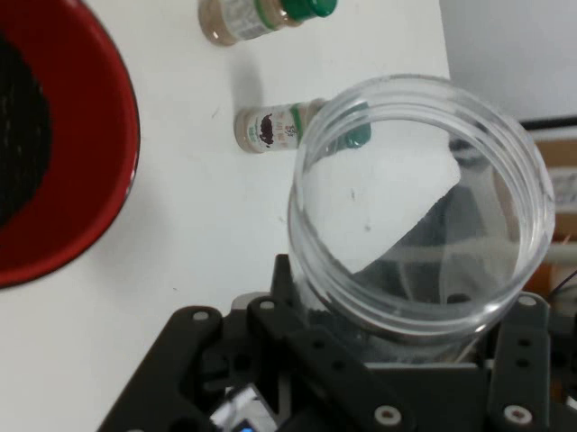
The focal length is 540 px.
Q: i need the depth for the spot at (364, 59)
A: 586 mm.
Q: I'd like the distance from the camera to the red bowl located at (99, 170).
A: The camera is 290 mm from the red bowl located at (99, 170).
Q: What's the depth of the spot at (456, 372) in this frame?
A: Maybe 116 mm.
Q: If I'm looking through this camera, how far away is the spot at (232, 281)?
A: Somewhere near 432 mm.
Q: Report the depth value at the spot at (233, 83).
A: I'd estimate 434 mm.
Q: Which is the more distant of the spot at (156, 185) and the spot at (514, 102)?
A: My answer is the spot at (514, 102).
